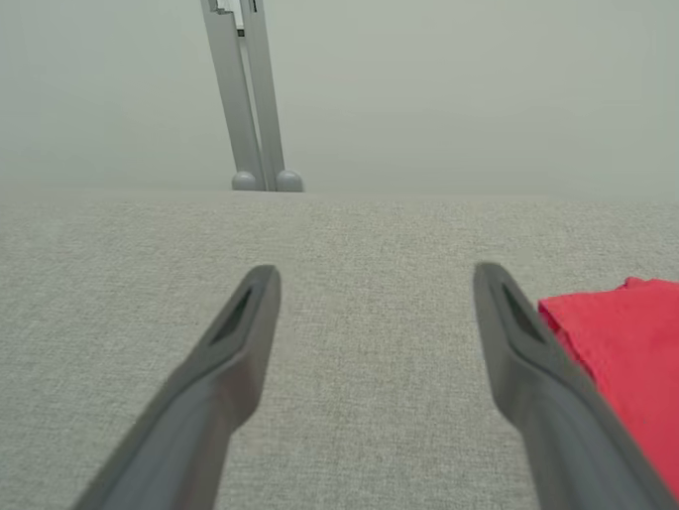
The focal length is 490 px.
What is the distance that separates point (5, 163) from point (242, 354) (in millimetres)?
917

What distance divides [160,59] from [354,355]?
0.59 meters

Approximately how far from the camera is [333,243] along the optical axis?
35.0 centimetres

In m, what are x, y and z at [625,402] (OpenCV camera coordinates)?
(0.118, 0.061, 0.197)

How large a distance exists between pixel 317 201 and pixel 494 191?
0.41m

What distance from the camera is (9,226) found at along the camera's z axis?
1.297ft

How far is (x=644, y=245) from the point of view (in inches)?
13.28

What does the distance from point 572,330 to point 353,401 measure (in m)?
0.11

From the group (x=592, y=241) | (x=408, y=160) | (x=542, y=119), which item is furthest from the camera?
(x=408, y=160)

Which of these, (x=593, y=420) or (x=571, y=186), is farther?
(x=571, y=186)

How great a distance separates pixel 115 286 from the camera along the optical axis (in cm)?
31.8

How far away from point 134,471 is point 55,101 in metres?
0.83

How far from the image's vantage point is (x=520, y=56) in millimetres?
617

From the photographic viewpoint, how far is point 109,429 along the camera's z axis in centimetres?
23.0

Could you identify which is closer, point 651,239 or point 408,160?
point 651,239

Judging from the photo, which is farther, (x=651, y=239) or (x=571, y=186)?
(x=571, y=186)

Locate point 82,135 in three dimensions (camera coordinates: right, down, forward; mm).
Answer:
(-401, -187, 763)

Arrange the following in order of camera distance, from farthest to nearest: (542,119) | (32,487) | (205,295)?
1. (542,119)
2. (205,295)
3. (32,487)

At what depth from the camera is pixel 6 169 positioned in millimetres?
817

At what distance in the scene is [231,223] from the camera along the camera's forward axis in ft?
1.26

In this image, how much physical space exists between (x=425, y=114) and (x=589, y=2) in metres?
0.24

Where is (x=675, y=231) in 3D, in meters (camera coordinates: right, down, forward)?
(0.253, -0.017, 0.355)

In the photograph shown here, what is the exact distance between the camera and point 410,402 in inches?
9.22
